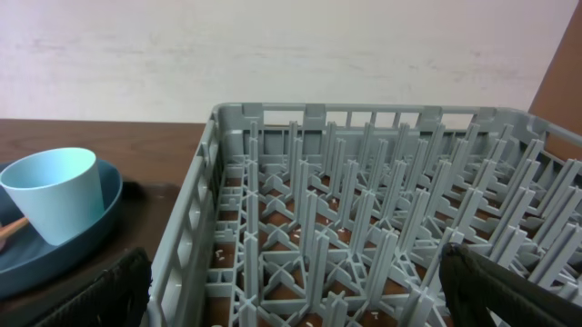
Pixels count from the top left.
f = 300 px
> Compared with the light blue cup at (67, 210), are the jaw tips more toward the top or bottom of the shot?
bottom
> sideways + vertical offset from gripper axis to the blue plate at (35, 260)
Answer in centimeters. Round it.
left: 21 cm and down: 10 cm
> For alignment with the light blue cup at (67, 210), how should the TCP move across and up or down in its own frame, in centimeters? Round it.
left: 21 cm and down: 9 cm
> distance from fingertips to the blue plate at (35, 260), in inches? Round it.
about 10 in
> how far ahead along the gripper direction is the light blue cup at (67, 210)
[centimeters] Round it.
about 16 cm
